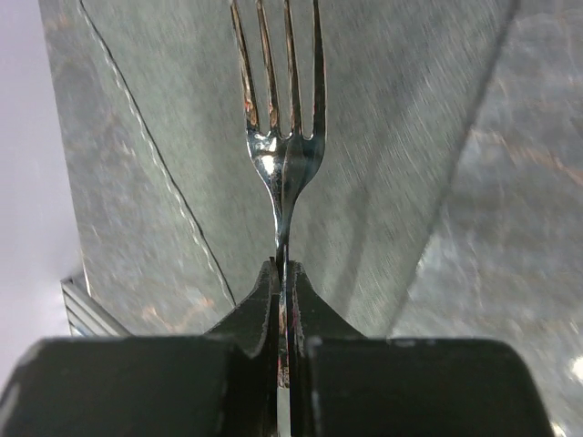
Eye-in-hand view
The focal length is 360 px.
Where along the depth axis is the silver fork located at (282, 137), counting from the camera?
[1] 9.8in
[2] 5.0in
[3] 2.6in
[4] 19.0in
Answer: 2
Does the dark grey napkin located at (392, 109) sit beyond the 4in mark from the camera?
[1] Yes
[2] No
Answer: 1
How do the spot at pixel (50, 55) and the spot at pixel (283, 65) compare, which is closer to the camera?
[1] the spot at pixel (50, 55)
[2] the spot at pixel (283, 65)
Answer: 2
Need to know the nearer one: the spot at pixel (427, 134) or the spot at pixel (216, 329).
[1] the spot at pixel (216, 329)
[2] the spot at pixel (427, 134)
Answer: 1
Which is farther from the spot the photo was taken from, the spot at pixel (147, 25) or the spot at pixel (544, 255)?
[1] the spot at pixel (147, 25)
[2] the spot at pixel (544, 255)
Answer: 1
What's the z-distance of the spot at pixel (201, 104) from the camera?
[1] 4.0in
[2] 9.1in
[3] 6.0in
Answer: 2
